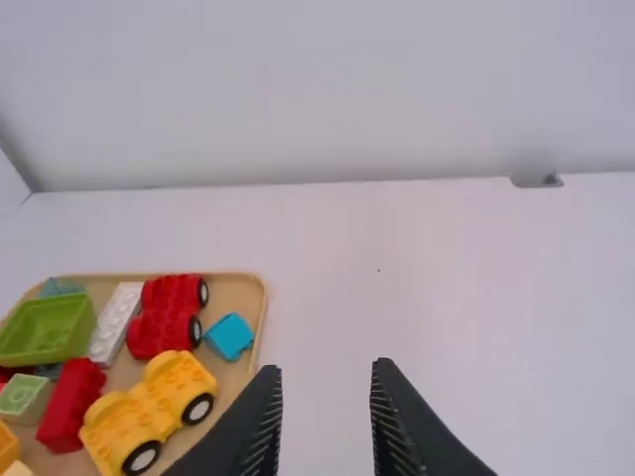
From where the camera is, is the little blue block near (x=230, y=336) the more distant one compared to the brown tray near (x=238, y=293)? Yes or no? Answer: no
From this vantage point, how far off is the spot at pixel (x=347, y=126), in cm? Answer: approximately 53.6 centimetres
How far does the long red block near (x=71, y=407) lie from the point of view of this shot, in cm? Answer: approximately 29.3 centimetres
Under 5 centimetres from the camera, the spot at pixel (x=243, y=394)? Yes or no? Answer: no
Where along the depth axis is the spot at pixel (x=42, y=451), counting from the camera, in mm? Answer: approximately 300 millimetres
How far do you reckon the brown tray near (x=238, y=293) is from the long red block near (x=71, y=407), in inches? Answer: approximately 6.7 inches
